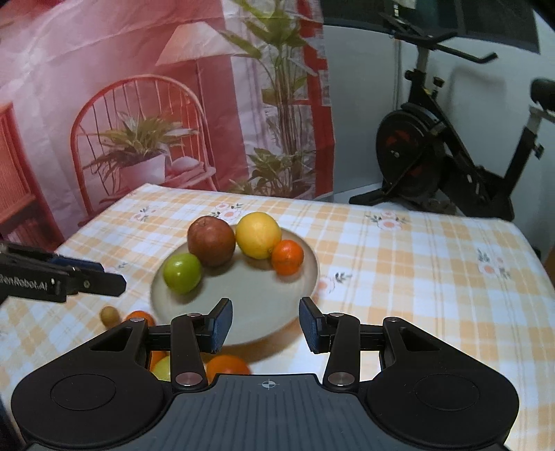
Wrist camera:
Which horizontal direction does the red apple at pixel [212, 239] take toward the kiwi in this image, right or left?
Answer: left
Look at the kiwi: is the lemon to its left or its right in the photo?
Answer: right
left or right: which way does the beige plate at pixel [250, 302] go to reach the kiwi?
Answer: left
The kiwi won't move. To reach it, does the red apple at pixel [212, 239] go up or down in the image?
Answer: down
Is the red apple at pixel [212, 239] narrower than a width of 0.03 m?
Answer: no
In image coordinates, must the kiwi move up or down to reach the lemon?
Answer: up
